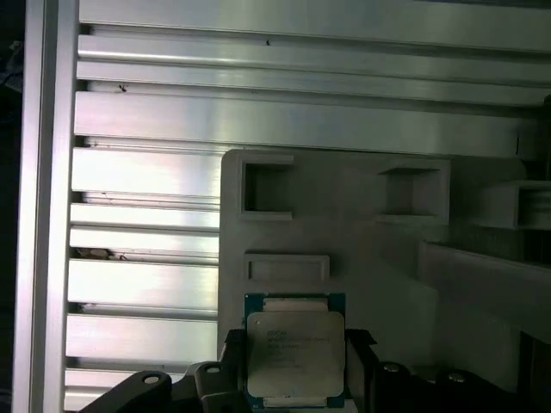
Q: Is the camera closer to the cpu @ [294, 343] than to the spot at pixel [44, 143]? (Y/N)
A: Y
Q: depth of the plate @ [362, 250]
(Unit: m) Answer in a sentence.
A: Seen from the camera, the plate @ [362, 250] lies at a depth of 0.24 m.
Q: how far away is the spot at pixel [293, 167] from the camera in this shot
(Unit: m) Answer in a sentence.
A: Looking through the camera, the spot at pixel [293, 167] is about 0.24 m away.
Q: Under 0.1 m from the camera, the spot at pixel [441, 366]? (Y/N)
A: N
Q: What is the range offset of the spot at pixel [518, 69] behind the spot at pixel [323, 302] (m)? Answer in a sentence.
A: The depth gap between the spot at pixel [323, 302] and the farther spot at pixel [518, 69] is 0.09 m.
